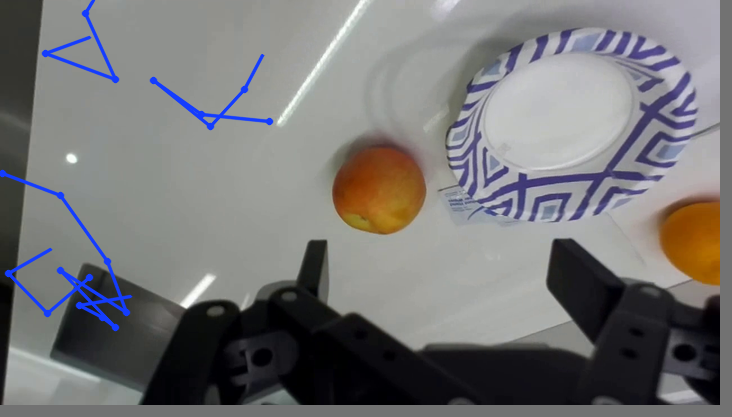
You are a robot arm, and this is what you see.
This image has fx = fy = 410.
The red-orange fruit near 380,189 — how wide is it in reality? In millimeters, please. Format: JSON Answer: {"result_mm": 79}
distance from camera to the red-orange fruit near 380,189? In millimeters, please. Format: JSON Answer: {"result_mm": 336}
